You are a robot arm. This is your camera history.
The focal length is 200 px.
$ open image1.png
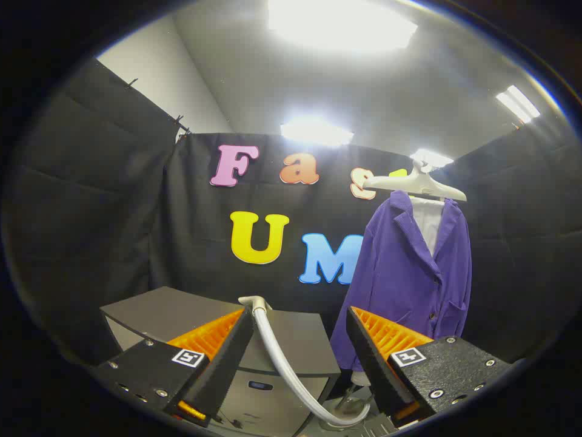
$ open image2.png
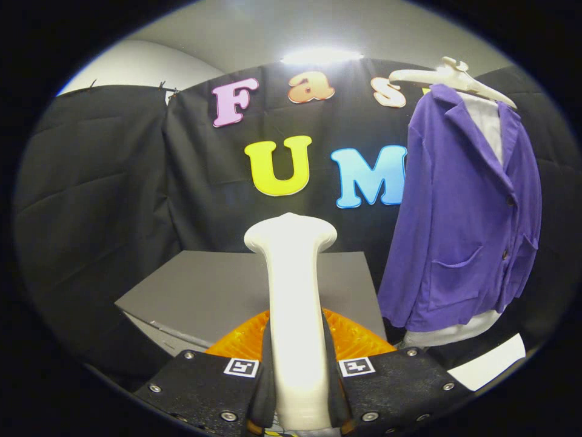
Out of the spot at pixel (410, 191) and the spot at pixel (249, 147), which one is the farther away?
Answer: The spot at pixel (249, 147) is deeper.
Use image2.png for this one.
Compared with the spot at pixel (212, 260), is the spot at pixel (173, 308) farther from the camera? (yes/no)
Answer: no
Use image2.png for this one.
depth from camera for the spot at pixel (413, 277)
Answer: The camera is 33 centimeters from the spot at pixel (413, 277).
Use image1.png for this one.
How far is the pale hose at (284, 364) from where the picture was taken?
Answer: The depth is 23 centimeters.
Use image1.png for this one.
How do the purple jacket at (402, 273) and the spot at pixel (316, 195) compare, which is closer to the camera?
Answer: The purple jacket at (402, 273) is nearer.
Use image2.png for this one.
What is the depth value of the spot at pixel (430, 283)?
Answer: That's 31 centimeters.
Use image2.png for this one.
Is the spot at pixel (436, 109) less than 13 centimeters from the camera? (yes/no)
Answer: no
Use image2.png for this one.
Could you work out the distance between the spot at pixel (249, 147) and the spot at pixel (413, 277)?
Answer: Approximately 85 centimeters.
